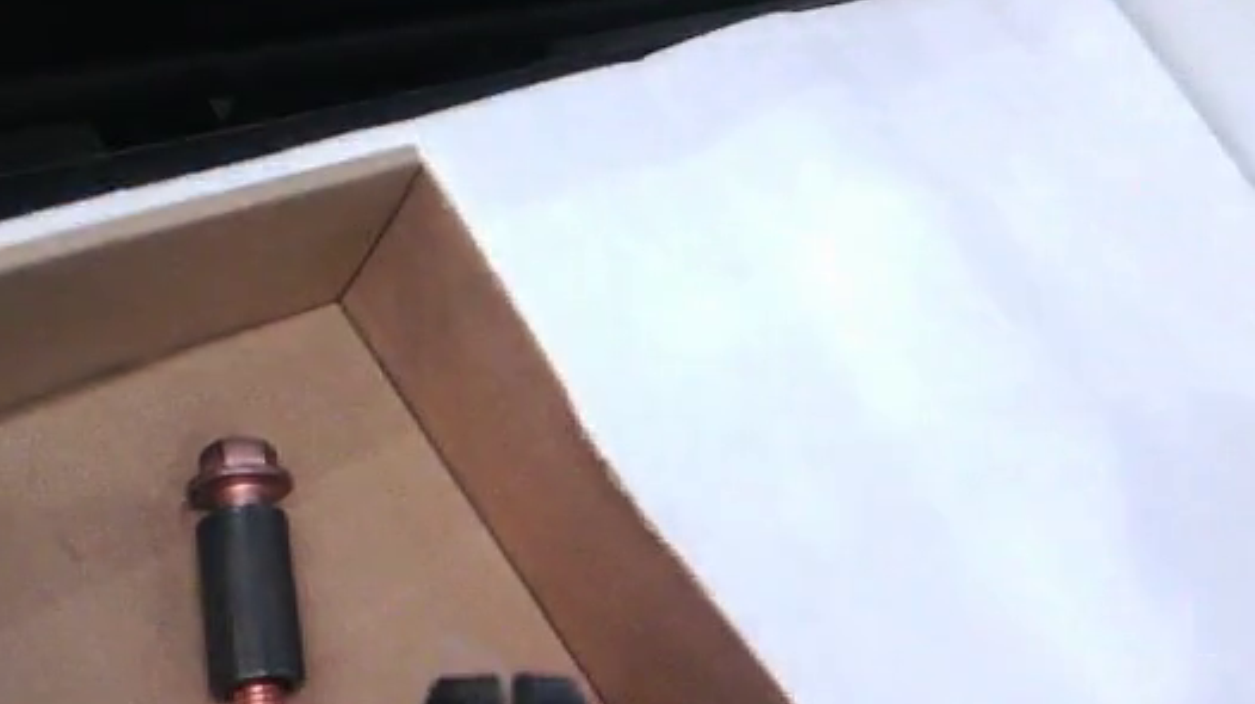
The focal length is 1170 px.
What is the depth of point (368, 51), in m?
0.334
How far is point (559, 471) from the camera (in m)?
0.243
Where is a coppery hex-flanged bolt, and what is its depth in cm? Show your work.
Pixel: (256, 667)
Edges: (205, 638), (300, 632)
Size in the image = √((300 − 205)² + (638 − 632)²) = 95 px
Physical size ≈ 1.7 cm
Distance = focal length × physical size ÷ size in the image = 1170 × 1.7 ÷ 95 = 20.9 cm
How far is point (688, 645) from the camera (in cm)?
23.7
